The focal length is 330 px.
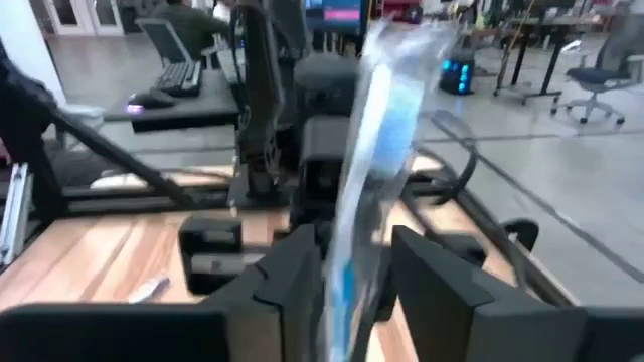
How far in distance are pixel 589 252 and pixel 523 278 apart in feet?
5.757

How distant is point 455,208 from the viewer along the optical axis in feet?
1.979

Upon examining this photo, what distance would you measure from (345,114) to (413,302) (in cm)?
17.8

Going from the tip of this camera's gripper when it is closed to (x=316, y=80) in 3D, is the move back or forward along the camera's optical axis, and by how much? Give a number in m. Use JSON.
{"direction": "forward", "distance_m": 0.122}

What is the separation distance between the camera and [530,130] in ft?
11.009

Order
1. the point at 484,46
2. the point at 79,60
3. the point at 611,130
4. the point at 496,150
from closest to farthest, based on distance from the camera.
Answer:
the point at 496,150 < the point at 611,130 < the point at 79,60 < the point at 484,46

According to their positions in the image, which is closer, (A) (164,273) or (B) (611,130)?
(A) (164,273)

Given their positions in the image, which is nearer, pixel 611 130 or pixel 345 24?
pixel 345 24

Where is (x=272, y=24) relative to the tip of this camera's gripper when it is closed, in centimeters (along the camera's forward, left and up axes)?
(23.1, 6.3, 18.2)

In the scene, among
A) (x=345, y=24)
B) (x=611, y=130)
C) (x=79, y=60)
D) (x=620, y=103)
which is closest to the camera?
(x=345, y=24)

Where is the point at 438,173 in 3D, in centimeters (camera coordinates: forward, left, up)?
(68.6, -24.3, 1.7)

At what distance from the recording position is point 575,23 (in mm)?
4062

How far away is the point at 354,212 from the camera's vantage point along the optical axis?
110 mm

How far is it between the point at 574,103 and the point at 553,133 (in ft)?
3.360

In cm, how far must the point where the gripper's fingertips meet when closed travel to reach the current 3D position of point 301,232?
2.1

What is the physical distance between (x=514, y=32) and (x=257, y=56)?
5010 millimetres

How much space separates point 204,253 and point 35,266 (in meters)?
0.435

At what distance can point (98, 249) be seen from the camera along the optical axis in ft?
1.622

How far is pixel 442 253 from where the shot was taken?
0.080m

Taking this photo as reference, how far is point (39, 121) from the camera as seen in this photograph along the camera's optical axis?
48.7cm

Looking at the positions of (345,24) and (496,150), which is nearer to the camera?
(345,24)

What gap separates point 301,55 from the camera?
35.2 cm

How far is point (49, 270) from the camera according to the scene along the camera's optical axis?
1.494 feet

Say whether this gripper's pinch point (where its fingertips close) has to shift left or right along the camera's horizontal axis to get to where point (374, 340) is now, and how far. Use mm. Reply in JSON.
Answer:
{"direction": "right", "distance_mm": 49}

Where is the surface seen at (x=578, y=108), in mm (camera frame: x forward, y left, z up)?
(3942, -3104, 894)

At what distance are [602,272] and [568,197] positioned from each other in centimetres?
76.8

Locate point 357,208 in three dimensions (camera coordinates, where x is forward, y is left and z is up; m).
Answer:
(0.110, -0.012, -0.009)
